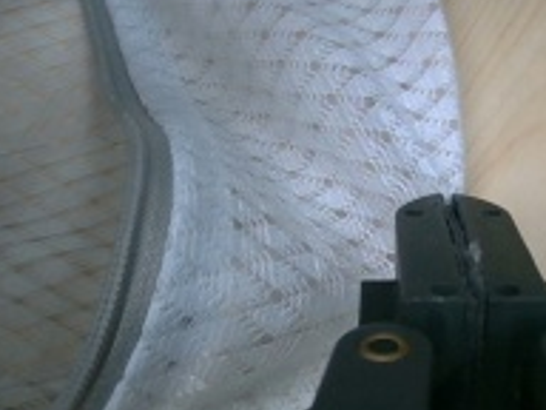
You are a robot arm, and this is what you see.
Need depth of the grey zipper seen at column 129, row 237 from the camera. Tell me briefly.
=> I'd estimate 4.5 inches.
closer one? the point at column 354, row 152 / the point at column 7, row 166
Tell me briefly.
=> the point at column 354, row 152
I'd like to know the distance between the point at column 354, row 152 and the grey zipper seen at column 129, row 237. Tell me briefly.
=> About 1.7 inches apart.
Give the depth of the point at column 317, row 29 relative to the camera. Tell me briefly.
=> Estimated at 5.1 inches.
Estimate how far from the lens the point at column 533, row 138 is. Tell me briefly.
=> It's roughly 4.9 inches from the lens.
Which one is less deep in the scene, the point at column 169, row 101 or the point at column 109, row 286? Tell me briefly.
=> The point at column 109, row 286, by the look of it.
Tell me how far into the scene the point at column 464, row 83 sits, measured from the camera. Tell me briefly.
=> Around 5.0 inches.
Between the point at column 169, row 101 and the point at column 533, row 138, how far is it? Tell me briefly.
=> The distance is about 3.0 inches.
